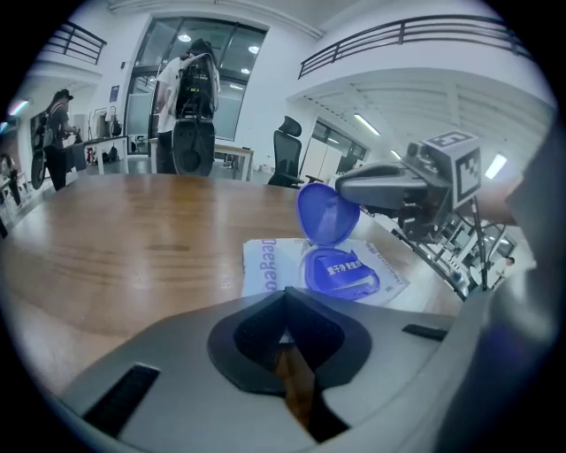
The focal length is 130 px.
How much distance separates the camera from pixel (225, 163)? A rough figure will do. around 295 cm
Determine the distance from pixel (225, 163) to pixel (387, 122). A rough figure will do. around 421 cm
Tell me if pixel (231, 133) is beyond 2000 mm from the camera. yes
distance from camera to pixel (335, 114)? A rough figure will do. around 343 cm
